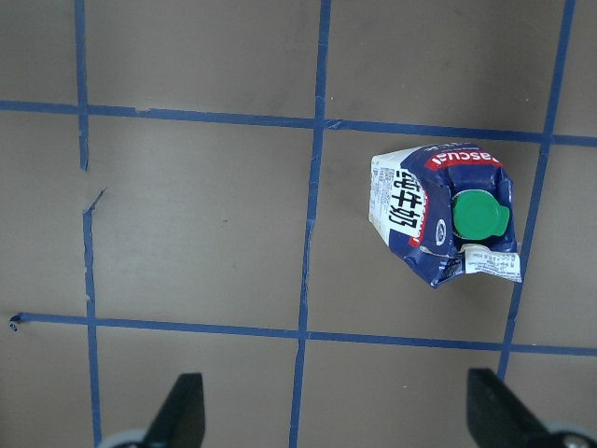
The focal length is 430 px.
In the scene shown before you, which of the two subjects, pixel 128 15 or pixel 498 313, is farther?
pixel 498 313

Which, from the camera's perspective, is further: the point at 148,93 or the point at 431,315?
the point at 431,315

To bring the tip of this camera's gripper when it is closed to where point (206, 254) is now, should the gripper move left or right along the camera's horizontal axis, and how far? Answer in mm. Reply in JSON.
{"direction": "left", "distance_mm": 119}

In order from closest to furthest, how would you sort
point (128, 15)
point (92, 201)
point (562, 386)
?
point (128, 15)
point (92, 201)
point (562, 386)

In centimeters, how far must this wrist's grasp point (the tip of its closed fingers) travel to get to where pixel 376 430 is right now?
42.7

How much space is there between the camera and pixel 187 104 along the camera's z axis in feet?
1.456

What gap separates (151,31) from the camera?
1.406ft

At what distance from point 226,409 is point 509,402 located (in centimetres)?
46.8

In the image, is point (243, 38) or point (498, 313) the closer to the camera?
point (243, 38)

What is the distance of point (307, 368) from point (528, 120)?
0.365m

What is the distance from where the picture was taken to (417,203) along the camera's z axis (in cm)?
33.1

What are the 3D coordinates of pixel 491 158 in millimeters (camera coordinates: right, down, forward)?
(127, -43, 292)

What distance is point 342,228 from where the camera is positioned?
0.472m

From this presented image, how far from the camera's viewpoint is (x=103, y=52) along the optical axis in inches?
17.07

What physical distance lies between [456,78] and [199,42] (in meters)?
0.261

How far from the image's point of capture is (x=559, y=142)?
0.449 meters

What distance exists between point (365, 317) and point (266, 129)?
238 mm

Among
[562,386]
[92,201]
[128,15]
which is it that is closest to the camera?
[128,15]

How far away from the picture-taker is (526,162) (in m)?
0.454

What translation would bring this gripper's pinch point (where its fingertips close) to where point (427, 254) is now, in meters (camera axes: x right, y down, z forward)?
(0.073, -0.037, 0.135)

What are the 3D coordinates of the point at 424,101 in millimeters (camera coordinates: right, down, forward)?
(123, -123, 441)

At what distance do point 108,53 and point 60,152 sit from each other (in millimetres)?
117

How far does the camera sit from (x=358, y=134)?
0.449 m

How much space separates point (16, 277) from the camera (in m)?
0.489

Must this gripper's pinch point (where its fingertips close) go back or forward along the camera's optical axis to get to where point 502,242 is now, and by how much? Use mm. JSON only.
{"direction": "forward", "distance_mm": 116}

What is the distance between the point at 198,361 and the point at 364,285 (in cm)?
21.6

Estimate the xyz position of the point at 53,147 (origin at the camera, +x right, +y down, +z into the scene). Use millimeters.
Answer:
(-265, -77, 455)
